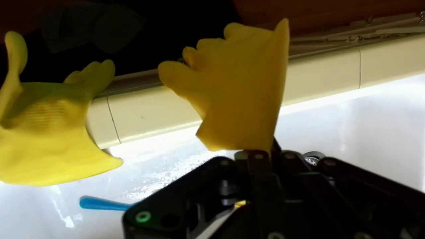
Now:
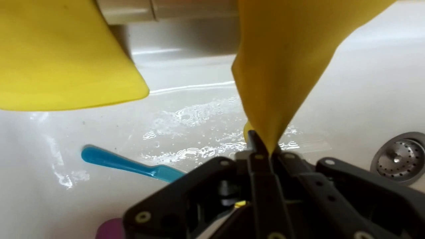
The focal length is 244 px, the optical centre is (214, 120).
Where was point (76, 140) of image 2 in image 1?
[75, 193]
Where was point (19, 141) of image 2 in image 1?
[36, 201]
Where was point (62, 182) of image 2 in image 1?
[67, 225]
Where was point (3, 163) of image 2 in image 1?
[28, 217]
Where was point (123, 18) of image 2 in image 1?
[107, 147]
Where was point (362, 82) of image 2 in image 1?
hidden
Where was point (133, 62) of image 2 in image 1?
[112, 156]
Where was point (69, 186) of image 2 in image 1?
[72, 227]
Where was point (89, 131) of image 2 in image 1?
[84, 186]
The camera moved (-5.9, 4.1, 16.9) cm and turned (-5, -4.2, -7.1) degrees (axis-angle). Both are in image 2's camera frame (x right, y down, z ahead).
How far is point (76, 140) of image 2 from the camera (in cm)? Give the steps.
Same point in image 1: (75, 193)
Lens distortion: small
Without the rotation = (75, 193) rotated by (5, 4.2, 7.1) degrees = (94, 153)
Parallax in x = 94 − 76 = 18 px
Pixels from centre = 94 − 214 = -120 px
Depth = (focal length × move right − pixels from centre × move ahead) / parallax = (244 × (-5.9) − (-120) × 16.9) / 18 = (-1439.6 − (-2028)) / 18 = 588.4 / 18 = 32.7 cm
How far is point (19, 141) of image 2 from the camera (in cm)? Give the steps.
Same point in image 1: (36, 201)
Lens distortion: small
Without the rotation = (36, 201) rotated by (5, 4.2, 7.1) degrees = (59, 155)
Parallax in x = 59 − 19 = 40 px
Pixels from centre = 59 − 214 = -155 px
Depth = (focal length × move right − pixels from centre × move ahead) / parallax = (244 × (-5.9) − (-155) × 16.9) / 40 = (-1439.6 − (-2619.5)) / 40 = 1179.9 / 40 = 29.5 cm
